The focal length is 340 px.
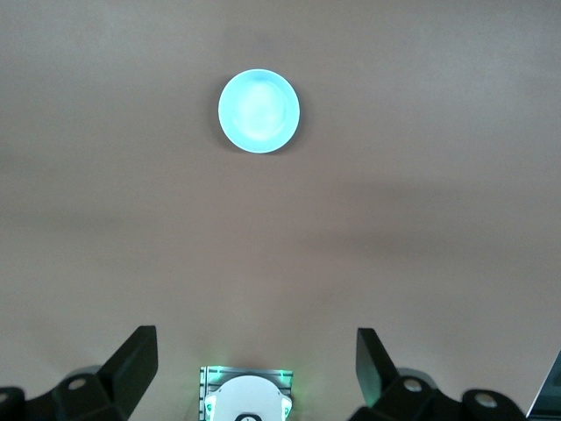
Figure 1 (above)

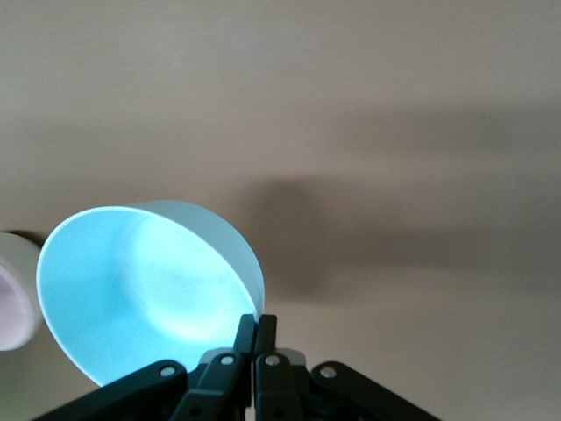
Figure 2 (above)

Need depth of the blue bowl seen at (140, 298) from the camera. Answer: about 20.4 centimeters
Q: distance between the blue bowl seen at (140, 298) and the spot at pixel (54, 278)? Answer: about 4.9 centimeters
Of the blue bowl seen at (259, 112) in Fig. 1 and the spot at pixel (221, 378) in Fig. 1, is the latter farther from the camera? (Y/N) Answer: Y
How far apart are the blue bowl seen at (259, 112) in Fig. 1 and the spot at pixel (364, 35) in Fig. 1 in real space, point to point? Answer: about 19.5 centimeters
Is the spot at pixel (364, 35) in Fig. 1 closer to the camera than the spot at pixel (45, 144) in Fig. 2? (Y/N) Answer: N
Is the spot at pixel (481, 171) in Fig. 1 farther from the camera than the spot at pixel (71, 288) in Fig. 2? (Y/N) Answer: Y
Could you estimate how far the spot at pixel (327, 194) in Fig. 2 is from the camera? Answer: about 27.1 centimeters
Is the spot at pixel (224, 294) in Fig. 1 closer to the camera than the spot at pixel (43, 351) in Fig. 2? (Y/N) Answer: N
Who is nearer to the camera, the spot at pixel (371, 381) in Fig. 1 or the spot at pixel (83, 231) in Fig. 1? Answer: the spot at pixel (371, 381) in Fig. 1
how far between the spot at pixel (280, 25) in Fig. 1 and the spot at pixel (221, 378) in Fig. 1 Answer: about 67.2 centimeters
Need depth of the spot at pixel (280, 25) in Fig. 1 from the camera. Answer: about 50.0 centimeters
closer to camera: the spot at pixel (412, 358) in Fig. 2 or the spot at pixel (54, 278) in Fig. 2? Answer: the spot at pixel (54, 278) in Fig. 2
